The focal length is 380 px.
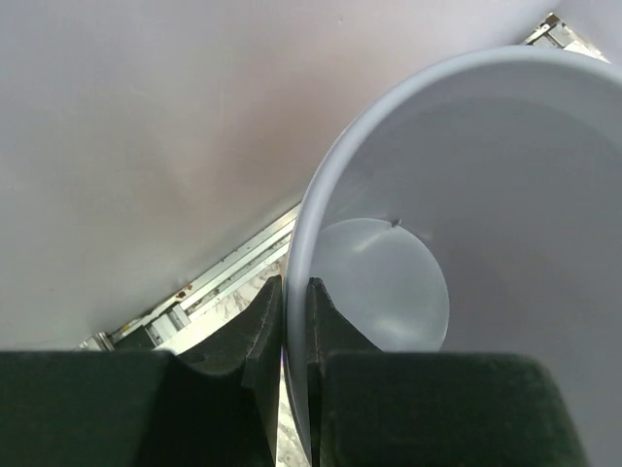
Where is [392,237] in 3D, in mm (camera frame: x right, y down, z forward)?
(52, 0, 256)

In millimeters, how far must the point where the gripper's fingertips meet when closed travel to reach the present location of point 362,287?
105

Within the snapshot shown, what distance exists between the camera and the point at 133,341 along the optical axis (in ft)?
1.500

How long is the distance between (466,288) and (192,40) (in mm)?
218

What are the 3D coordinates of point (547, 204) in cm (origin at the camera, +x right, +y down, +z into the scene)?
(14.0, -2.0, 22.7)

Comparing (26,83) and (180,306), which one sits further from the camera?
(180,306)

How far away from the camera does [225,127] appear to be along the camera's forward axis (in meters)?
0.255

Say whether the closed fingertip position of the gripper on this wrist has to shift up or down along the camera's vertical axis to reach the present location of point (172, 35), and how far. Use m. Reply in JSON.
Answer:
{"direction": "up", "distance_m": 0.110}

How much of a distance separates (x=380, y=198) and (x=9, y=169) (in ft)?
0.638

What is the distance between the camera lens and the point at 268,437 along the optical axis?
0.079 metres

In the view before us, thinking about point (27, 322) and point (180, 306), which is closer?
point (27, 322)

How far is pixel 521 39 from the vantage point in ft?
1.754

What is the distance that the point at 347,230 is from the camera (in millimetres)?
246

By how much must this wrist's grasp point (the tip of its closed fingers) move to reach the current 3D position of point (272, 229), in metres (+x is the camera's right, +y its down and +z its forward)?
(-0.047, -0.031, 0.345)

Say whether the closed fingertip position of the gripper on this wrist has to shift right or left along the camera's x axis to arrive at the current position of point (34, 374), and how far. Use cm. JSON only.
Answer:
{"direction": "left", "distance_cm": 1.7}

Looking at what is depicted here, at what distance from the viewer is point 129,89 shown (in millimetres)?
179

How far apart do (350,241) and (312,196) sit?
10.8 centimetres

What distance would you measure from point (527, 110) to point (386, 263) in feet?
0.389

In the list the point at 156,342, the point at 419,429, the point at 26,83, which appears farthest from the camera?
the point at 156,342

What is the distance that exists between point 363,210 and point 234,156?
0.114m

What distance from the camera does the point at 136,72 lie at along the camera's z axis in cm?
17.3

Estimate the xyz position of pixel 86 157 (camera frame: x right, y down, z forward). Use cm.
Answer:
(-11.8, -4.2, 19.6)

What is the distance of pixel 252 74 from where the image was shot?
0.747 ft

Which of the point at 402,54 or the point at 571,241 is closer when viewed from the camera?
the point at 571,241

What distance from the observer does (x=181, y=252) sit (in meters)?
0.383

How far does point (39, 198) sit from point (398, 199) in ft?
0.672

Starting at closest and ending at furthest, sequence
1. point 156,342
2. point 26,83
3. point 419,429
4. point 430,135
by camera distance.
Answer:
point 419,429 < point 26,83 < point 430,135 < point 156,342
